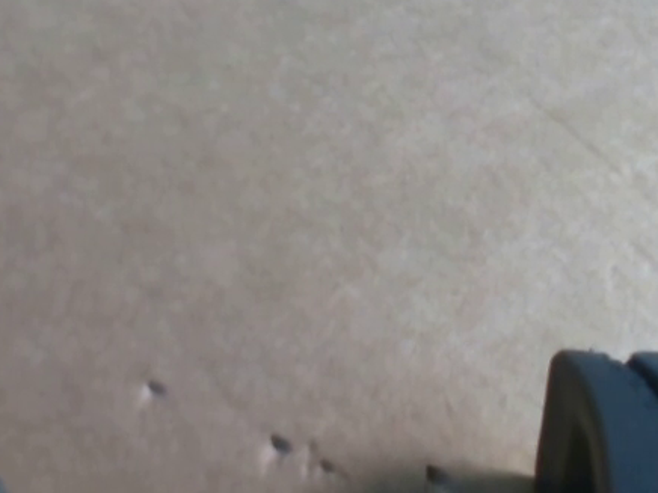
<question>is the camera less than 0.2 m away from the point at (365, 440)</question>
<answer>yes</answer>
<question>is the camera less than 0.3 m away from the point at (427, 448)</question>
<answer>yes</answer>
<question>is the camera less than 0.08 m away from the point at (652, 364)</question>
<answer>no</answer>
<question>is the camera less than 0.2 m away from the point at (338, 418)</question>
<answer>yes</answer>
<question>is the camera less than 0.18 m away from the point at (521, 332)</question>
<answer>yes</answer>
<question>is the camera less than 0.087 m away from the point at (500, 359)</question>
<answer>no</answer>
